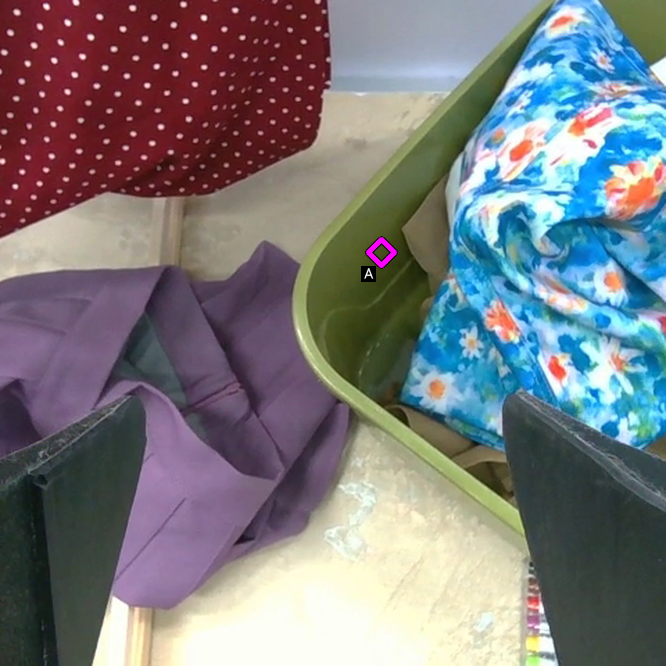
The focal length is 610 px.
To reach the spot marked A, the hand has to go right.
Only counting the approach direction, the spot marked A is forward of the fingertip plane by 23 centimetres.
